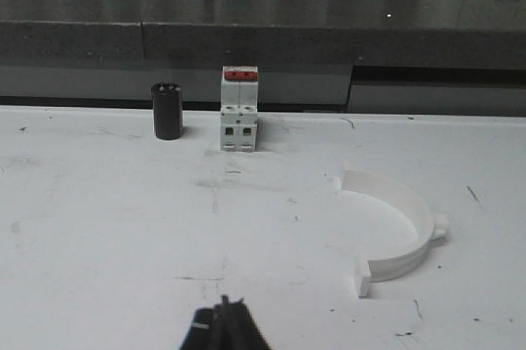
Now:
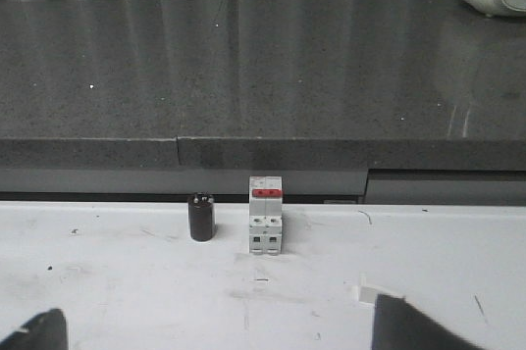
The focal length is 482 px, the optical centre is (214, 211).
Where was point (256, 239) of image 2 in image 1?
[228, 131]
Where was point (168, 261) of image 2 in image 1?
[128, 156]
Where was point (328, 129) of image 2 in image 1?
[309, 20]
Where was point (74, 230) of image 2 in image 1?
[22, 128]
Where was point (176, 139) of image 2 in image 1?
[141, 24]
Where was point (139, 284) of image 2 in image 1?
[94, 174]
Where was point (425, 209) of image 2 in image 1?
[411, 117]
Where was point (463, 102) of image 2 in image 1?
[452, 6]
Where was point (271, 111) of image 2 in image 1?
[247, 7]
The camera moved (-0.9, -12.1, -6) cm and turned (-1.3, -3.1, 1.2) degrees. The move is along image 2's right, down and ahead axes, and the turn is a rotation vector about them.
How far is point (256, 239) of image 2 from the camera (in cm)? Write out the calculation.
Match in image 1: (228, 131)
Lens distortion: small
With the camera's turn undone = (228, 131) rotated by (1.3, 3.1, -1.2) degrees = (252, 119)
Shift in y = 119 - 239 = -120 px
Pixels from centre = 119 - 211 = -92 px
Depth = (focal length * move down - pixels from centre * move ahead) / shift = (482 * (-12.1) - (-92) * (-6)) / (-120) = (-5832.2 - 552) / (-120) = -6384.2 / (-120) = 53.2 cm
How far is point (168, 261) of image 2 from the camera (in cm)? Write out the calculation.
Match in image 1: (128, 156)
Lens distortion: small
With the camera's turn undone = (128, 156) rotated by (1.3, 3.1, -1.2) degrees = (153, 147)
Shift in y = 147 - 261 = -114 px
Pixels from centre = 147 - 211 = -64 px
Depth = (focal length * move down - pixels from centre * move ahead) / shift = (482 * (-12.1) - (-64) * (-6)) / (-114) = (-5832.2 - 384) / (-114) = -6216.2 / (-114) = 54.5 cm
